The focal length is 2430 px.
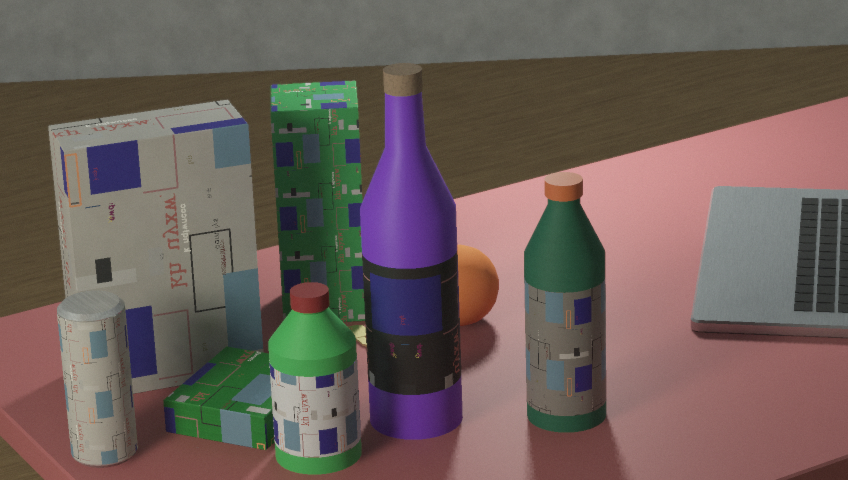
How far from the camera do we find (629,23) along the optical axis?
207.31 inches

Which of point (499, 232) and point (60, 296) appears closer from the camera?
point (499, 232)

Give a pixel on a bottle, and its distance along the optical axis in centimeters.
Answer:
[565, 313], 191.4 centimeters

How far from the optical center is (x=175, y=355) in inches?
80.54

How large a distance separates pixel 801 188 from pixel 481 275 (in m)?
0.43

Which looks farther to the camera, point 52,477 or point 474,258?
point 474,258

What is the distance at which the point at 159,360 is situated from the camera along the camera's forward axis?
2043mm

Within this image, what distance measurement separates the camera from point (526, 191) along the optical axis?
243.8 centimetres

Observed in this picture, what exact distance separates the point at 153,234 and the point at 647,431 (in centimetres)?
43.5

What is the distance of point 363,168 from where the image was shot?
4.71 meters

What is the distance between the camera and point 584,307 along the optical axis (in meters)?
1.92

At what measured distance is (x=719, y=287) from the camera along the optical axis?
7.143 feet

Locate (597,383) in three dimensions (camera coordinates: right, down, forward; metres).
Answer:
(0.139, 0.115, 1.950)

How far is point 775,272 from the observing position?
2203 mm

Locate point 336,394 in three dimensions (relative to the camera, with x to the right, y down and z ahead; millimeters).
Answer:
(-68, 120, 1883)

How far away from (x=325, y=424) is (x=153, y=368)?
0.719ft

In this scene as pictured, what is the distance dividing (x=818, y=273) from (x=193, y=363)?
574 mm
